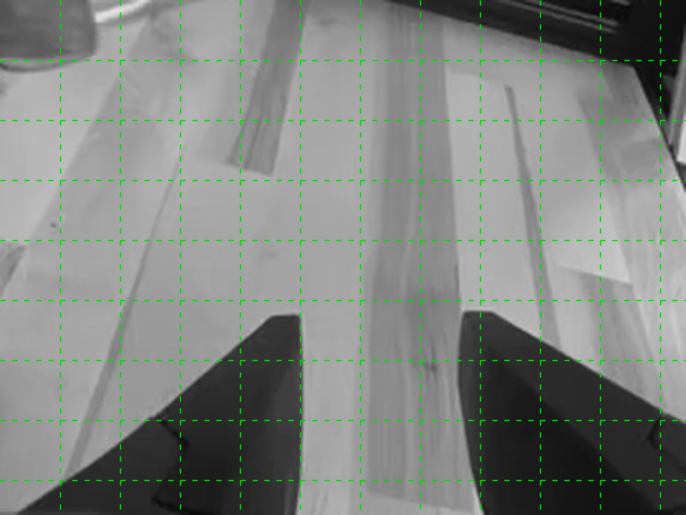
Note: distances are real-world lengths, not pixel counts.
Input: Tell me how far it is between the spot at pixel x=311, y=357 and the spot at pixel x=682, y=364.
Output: 16.7 centimeters
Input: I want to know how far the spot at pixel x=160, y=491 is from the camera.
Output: 6.2 centimeters
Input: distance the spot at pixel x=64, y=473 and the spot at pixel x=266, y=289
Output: 10.9 centimeters
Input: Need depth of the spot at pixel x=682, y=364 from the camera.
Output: 36.3 centimeters
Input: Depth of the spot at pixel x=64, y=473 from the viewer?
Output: 25.4 centimeters
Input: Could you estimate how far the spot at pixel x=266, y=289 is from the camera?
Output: 33.0 centimeters
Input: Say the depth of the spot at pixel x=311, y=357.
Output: 31.2 centimeters
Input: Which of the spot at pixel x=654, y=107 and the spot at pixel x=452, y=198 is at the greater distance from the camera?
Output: The spot at pixel x=654, y=107
